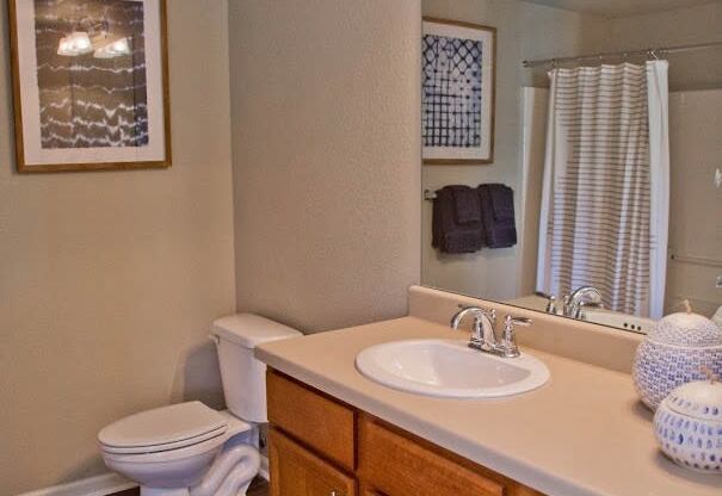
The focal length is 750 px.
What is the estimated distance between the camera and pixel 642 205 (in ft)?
5.67

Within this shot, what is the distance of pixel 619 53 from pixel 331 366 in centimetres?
101

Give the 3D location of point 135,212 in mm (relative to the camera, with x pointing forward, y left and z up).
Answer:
(2855, 864, 135)

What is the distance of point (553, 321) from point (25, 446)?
1.98 m

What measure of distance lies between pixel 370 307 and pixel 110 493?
137cm

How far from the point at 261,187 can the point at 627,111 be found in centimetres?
152

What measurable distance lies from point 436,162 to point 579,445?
1.14 meters

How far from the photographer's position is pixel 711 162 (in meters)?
1.59

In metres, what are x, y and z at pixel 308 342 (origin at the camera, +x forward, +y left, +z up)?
(2.02, 0.14, -0.26)

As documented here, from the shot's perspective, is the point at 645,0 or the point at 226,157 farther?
the point at 226,157

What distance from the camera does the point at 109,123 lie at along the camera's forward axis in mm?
2748

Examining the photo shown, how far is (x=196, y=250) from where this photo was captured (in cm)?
303

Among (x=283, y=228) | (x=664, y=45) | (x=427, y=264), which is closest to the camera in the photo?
(x=664, y=45)

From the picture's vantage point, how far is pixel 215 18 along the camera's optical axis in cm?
298

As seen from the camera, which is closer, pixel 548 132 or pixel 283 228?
pixel 548 132

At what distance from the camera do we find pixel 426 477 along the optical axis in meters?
1.49

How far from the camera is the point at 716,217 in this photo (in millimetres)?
1593

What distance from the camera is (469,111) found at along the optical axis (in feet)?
7.16

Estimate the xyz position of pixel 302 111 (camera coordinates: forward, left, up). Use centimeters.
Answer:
(261, 20, 48)

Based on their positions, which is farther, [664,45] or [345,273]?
[345,273]

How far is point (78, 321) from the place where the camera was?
9.09 feet

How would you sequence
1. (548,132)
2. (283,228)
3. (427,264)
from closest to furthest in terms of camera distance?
(548,132) → (427,264) → (283,228)

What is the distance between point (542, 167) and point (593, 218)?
8.8 inches
